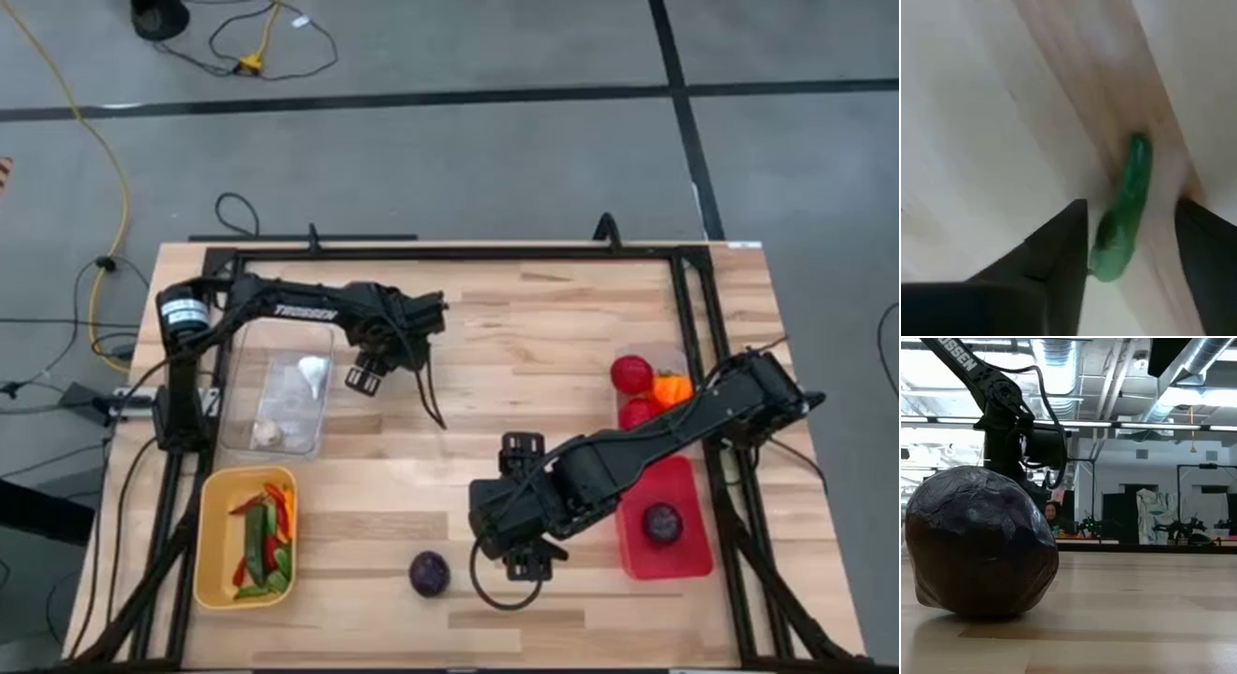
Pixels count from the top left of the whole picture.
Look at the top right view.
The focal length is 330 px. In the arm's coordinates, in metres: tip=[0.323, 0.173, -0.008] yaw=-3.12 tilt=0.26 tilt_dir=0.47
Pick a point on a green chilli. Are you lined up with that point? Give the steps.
Green chilli: pixel (1122, 217)
Where the gripper would land: (1132, 217)
Offset right in the image ≈ -0.001 m
Offset up in the image ≈ 0.009 m
Image right, in the arm's axes = (cos(yaw), sin(yaw)) = (cos(-3.12), sin(-3.12)) = (-1.000, -0.022)
Image up, in the arm's axes = (-sin(yaw), cos(yaw)) = (0.022, -1.000)
Move = offset right * image right + offset up * image up = -0.001 * (-1.000, -0.022) + 0.009 * (0.022, -1.000) = (0.001, -0.009) m
Goal = tip + move = (0.323, 0.173) + (0.001, -0.009) = (0.324, 0.164) m
Distance to move = sqrt(0.001^2 + (-0.009)^2) = 0.009 m
Lined up (within 0.02 m)? 0.009 < 0.02, so yes
